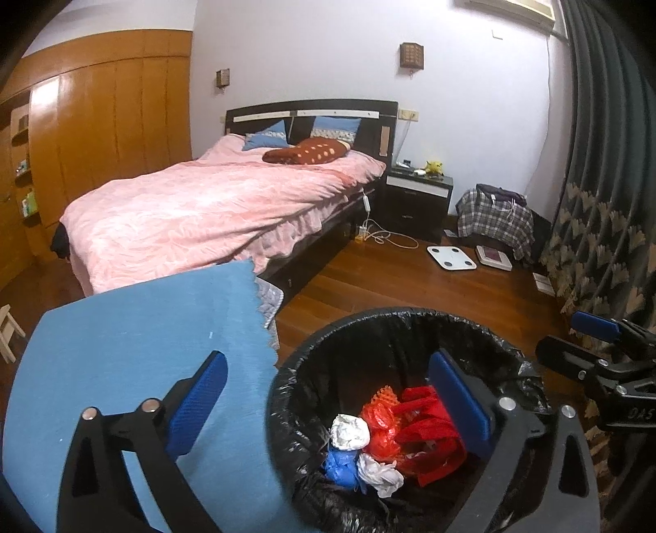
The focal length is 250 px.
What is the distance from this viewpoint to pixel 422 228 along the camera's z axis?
172.6 cm

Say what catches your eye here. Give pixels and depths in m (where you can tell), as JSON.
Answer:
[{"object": "white scale", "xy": [451, 257], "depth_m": 1.554}, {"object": "bed", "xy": [213, 205], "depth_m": 0.761}, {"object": "curtain", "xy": [607, 185]}, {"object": "nightstand", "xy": [418, 197], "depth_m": 1.614}, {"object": "blue mat", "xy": [135, 345], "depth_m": 0.298}]

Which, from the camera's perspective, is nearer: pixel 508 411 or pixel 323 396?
pixel 508 411

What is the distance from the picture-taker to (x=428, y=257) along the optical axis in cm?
155.8

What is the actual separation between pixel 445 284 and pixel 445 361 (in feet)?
4.496

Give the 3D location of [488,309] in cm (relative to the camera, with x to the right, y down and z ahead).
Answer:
(85.3, 16.1, 113.5)

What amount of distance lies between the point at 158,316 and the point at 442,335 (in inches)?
18.42

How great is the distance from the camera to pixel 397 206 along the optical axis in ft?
5.654

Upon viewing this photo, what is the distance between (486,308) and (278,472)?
1.302 meters

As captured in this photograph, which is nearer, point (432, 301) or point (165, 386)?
point (165, 386)

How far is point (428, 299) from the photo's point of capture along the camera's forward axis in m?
1.210

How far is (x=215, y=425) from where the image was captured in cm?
22.4

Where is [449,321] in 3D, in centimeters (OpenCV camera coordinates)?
(18.7, 6.4, 35.2)

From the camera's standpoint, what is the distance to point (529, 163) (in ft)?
4.430

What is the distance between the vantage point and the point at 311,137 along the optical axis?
1872 mm

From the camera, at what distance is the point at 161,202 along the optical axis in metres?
0.790

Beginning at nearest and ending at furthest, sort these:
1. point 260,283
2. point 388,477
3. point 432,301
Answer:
1. point 388,477
2. point 260,283
3. point 432,301

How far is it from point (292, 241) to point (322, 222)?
255 mm
